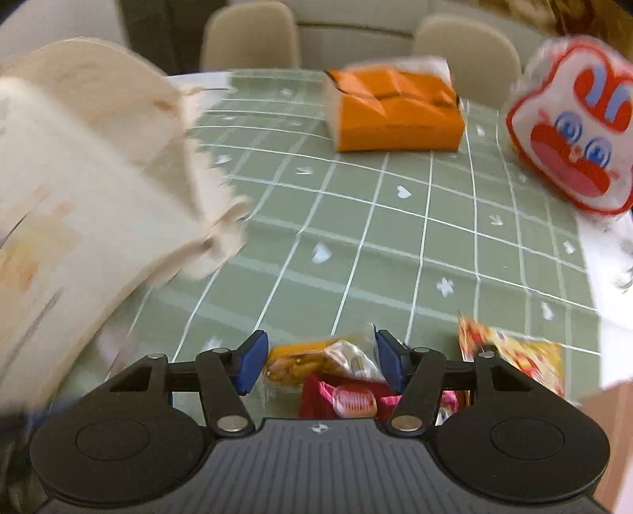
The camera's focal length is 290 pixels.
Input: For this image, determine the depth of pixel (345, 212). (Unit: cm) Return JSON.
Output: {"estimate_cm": 24.3}
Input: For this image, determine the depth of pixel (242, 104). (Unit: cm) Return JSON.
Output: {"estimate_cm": 35.7}
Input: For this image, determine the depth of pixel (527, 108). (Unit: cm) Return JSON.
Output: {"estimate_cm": 24.8}
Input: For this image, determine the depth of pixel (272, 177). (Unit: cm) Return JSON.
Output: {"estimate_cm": 26.8}
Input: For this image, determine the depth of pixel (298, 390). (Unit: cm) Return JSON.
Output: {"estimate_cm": 16.5}
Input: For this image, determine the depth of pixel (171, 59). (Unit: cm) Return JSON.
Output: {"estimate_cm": 113.0}
